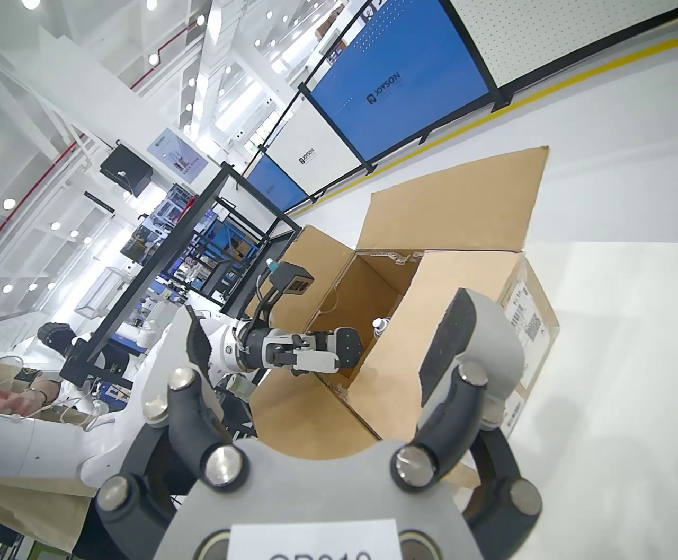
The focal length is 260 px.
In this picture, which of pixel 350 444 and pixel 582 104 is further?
pixel 582 104

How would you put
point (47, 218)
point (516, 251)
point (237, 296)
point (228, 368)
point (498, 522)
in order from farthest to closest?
1. point (47, 218)
2. point (237, 296)
3. point (228, 368)
4. point (516, 251)
5. point (498, 522)

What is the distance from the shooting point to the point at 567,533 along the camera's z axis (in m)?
0.21

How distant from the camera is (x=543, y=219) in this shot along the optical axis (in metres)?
1.07

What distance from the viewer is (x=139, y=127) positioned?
284.6 cm

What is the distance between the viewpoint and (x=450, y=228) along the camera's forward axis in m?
0.33

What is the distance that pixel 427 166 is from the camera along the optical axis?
2.10 metres

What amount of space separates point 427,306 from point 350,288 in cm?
23.1

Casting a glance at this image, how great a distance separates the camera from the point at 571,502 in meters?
0.22

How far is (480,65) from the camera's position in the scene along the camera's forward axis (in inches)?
66.44

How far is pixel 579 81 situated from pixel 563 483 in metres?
2.19

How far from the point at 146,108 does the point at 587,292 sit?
4068 mm

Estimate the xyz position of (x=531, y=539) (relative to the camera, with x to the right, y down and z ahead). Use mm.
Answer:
(204, 266, 229)

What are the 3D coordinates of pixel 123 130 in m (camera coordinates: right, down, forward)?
(-2.379, -1.673, 2.791)

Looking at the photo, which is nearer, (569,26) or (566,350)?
(566,350)

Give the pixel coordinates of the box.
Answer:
[450, 297]

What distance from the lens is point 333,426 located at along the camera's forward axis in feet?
0.96

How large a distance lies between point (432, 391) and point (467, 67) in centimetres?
246.4
